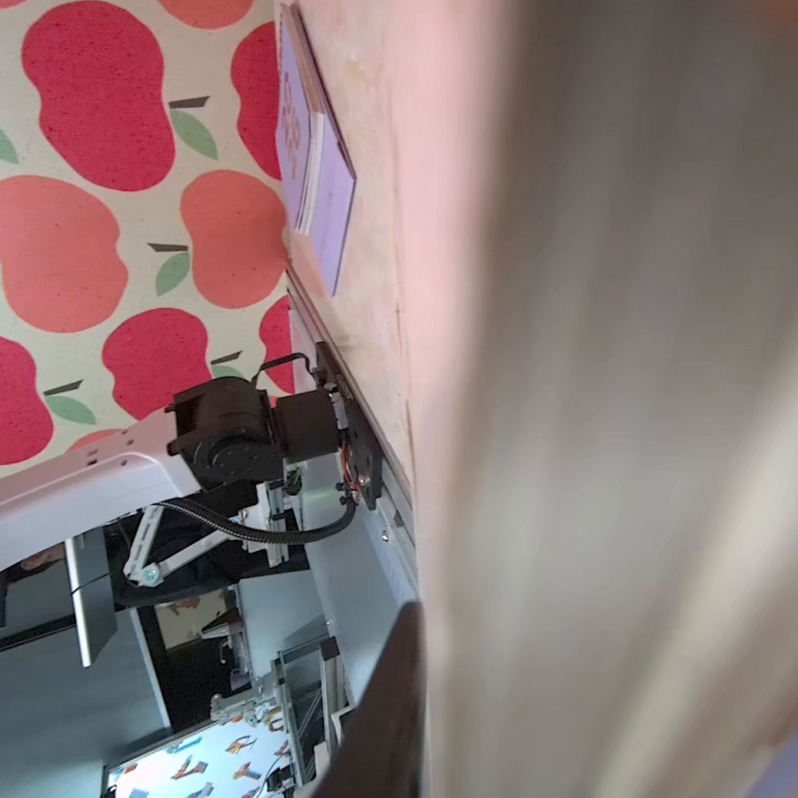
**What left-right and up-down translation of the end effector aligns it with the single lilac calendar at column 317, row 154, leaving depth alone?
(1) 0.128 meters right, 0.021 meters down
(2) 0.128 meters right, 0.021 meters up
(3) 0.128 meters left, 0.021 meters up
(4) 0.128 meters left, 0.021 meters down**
3

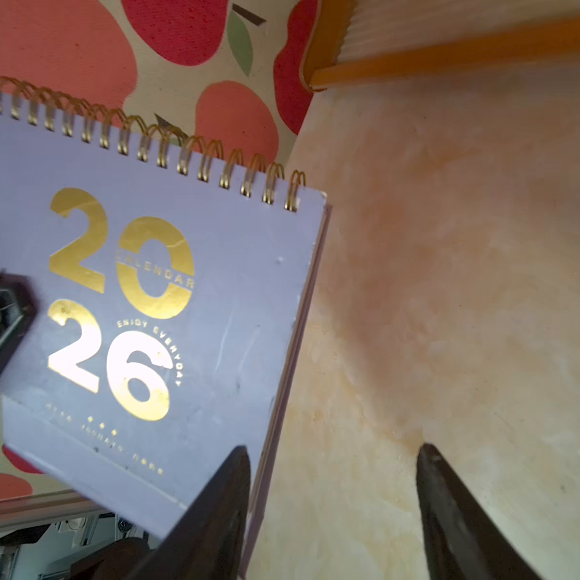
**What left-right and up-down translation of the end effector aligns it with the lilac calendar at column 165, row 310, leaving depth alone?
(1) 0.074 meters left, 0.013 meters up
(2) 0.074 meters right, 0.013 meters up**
1

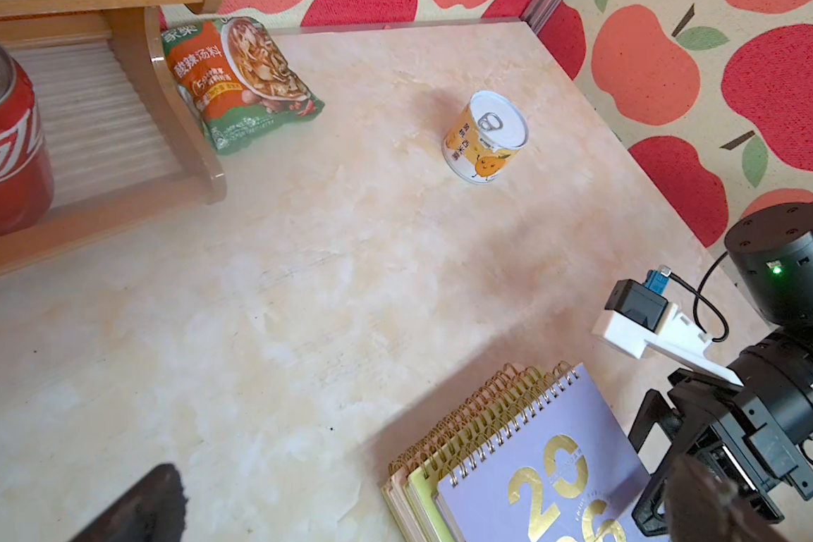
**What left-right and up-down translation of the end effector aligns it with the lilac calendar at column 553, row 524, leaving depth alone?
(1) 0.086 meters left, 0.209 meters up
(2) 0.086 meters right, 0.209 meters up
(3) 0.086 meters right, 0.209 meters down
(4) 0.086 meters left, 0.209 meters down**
3

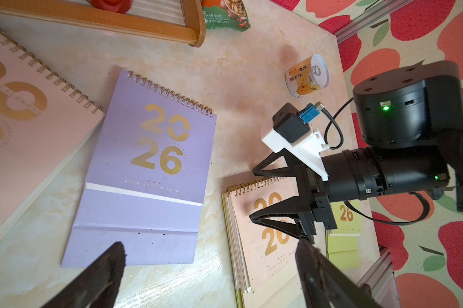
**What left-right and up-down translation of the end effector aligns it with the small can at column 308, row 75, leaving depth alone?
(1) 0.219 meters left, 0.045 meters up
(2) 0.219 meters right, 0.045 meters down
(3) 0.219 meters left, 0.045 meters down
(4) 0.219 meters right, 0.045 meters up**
4

